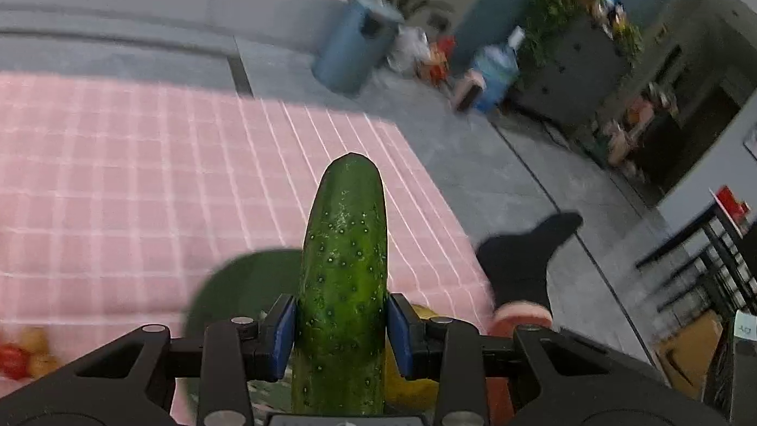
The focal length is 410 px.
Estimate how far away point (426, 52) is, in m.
2.032
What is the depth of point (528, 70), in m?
2.364
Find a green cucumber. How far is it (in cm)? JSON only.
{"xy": [338, 357], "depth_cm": 12.9}
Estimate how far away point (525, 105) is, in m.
2.578
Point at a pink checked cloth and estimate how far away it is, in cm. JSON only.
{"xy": [115, 193], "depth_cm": 34.8}
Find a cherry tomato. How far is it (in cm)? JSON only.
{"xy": [12, 360], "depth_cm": 19.1}
